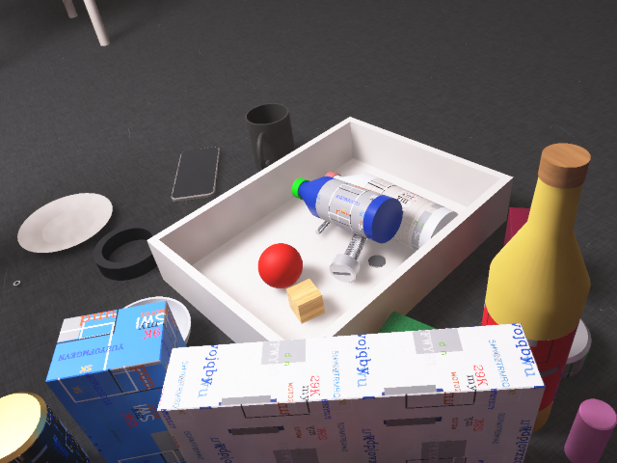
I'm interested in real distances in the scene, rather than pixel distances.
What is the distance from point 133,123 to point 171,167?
22.7cm

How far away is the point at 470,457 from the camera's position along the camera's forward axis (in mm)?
427

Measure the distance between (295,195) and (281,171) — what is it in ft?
0.198

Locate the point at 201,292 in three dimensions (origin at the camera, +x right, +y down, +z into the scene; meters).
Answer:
(-0.130, 0.074, 0.643)

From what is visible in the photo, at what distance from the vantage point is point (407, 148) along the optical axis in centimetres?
81.6

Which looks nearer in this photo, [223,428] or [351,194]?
[223,428]

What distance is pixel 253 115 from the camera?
91.7 cm

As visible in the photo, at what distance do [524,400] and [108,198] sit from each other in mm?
773

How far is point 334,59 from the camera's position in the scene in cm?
127.1

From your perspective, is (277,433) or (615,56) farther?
(615,56)

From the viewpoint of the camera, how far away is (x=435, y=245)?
0.631m

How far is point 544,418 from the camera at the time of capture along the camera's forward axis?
51.2 cm

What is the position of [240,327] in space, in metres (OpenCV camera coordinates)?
(-0.077, 0.109, 0.601)

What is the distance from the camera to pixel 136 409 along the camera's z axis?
45.2 centimetres

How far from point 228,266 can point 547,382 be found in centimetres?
44.2

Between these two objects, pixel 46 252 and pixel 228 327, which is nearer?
pixel 228 327

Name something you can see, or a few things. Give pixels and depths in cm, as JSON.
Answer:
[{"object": "bottle", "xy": [351, 206], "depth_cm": 67.5}, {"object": "bolt", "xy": [347, 261], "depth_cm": 67.8}]

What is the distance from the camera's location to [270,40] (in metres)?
1.420
